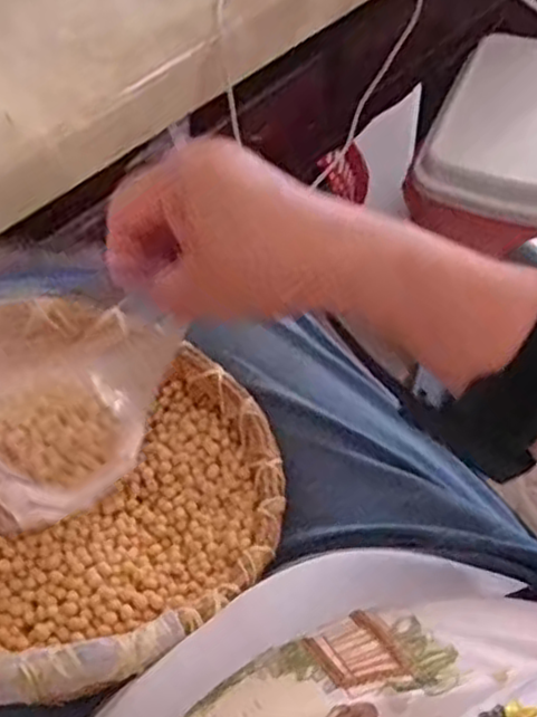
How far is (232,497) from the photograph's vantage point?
1.447 feet

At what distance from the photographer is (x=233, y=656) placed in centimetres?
30.2

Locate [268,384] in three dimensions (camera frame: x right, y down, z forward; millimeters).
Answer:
(1, 19, 484)

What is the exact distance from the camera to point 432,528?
16.54 inches

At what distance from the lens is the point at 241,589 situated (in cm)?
37.2

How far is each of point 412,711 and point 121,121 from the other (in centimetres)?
52.9

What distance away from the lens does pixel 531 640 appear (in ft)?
0.80

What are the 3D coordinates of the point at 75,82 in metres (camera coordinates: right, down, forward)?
(-0.137, -0.191, 0.647)

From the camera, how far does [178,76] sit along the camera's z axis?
0.67m

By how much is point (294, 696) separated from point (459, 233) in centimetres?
71.7

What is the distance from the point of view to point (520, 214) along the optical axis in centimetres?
81.4

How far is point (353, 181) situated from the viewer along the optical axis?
4.003 ft

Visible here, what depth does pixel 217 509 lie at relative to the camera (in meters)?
0.44

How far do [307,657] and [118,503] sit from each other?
22.4 centimetres

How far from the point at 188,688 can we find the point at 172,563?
121 millimetres

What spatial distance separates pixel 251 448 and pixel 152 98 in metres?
0.32

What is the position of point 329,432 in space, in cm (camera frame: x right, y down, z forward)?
(3.7, 4.6, 46.2)

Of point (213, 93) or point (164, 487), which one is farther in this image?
point (213, 93)

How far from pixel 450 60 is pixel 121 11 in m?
0.64
